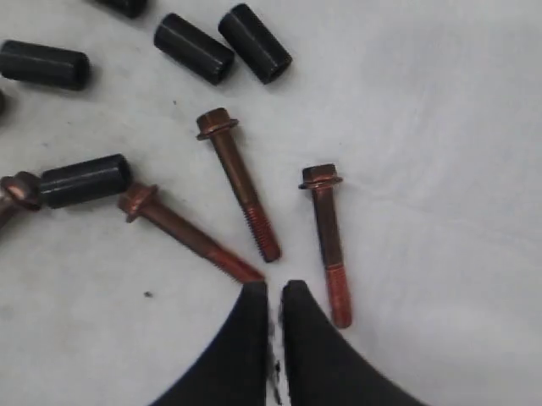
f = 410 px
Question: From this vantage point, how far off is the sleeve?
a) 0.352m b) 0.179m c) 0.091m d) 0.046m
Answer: b

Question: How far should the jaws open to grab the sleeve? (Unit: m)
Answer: 0.017m

